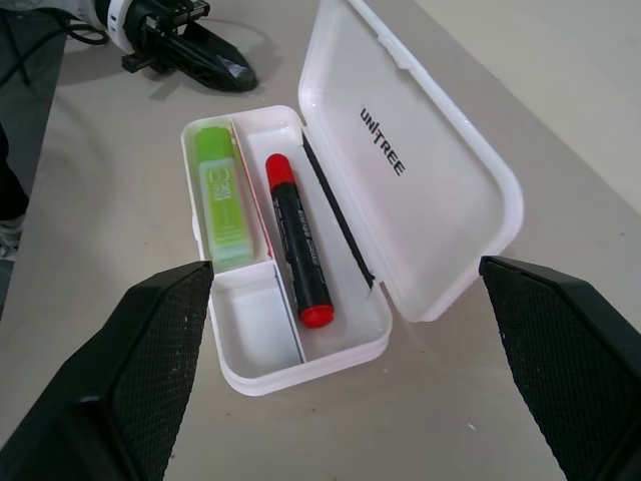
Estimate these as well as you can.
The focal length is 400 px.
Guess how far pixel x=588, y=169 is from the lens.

~0.278m.

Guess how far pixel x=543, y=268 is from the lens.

~0.086m.

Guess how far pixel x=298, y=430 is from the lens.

~0.174m.

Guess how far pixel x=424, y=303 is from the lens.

~0.176m.

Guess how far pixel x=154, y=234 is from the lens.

~0.241m.

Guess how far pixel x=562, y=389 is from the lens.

~0.070m.

